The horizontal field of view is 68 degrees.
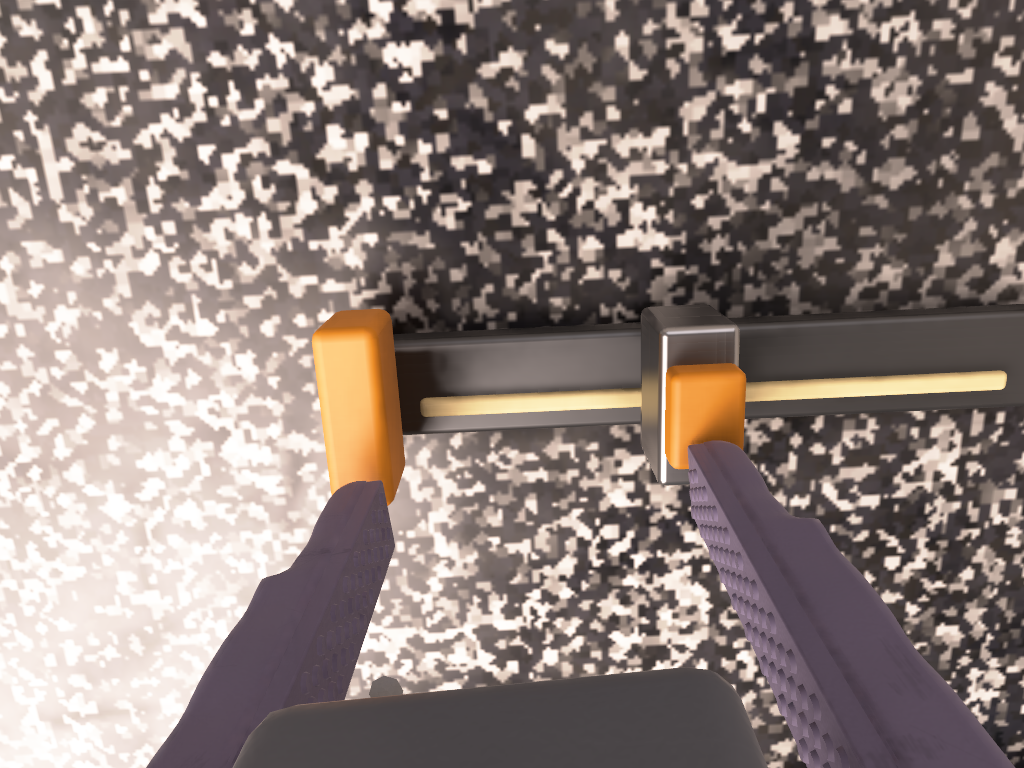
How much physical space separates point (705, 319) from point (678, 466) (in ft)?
0.111

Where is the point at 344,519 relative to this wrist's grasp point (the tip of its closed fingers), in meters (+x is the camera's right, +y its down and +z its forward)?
(-0.038, 0.002, -0.019)

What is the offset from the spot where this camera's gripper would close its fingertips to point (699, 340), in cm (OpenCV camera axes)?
(3.5, -3.4, -0.2)

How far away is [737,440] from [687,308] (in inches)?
1.47

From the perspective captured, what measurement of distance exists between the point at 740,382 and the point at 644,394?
0.108 ft

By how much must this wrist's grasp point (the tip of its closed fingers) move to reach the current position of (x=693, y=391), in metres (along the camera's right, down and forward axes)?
(0.032, -0.023, -0.008)

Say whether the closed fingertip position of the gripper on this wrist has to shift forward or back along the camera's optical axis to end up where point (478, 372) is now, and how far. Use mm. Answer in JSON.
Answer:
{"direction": "forward", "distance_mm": 27}

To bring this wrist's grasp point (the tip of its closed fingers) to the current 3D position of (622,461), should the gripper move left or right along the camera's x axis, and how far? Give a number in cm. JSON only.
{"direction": "right", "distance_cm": 2.5}

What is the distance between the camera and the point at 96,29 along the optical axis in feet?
0.587

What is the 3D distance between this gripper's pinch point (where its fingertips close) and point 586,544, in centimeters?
5.9

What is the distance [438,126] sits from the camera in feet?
0.609

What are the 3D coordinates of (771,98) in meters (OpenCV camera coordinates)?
(0.063, -0.070, 0.184)

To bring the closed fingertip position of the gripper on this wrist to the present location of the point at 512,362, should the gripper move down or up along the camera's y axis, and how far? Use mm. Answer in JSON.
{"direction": "up", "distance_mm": 30}

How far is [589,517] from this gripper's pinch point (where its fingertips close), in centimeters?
5.4

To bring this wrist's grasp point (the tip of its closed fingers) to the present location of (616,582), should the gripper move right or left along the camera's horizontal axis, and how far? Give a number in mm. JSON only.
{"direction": "right", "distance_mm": 25}

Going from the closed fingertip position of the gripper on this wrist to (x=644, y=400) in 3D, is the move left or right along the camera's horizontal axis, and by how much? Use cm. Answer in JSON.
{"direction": "right", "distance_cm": 2.7}

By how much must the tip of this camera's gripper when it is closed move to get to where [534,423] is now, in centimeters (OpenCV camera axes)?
(0.0, -1.4, 3.1)

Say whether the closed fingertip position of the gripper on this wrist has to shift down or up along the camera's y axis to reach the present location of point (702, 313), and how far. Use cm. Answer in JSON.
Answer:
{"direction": "up", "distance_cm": 4.1}

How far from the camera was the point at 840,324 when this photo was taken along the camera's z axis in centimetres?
19.1

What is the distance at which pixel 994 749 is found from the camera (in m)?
0.077
